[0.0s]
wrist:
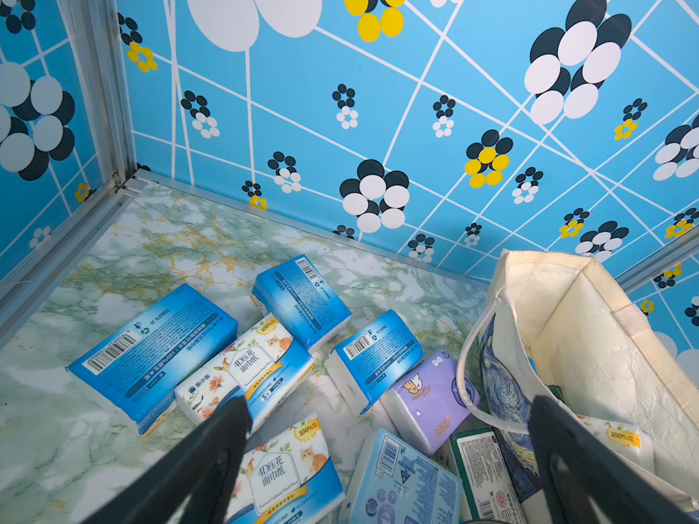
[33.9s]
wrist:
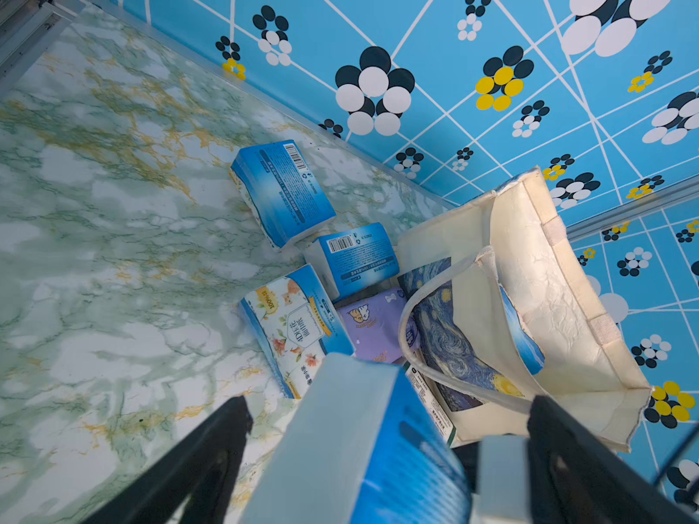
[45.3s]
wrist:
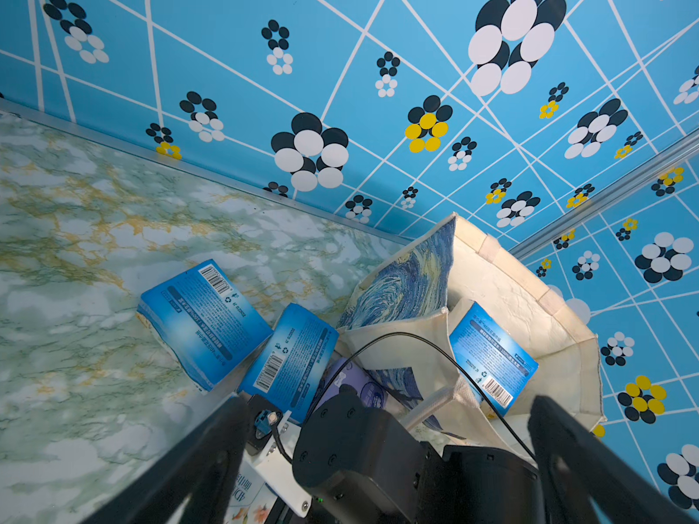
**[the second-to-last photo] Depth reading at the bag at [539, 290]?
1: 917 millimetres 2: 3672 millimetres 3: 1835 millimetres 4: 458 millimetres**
4

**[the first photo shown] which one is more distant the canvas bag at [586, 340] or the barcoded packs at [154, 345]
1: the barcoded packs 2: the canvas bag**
2

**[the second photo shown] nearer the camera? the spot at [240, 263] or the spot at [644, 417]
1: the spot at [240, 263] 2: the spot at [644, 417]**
1

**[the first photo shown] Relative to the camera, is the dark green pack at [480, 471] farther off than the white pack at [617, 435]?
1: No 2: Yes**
2

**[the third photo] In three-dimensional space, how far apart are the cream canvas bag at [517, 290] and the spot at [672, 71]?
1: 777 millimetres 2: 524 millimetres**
2

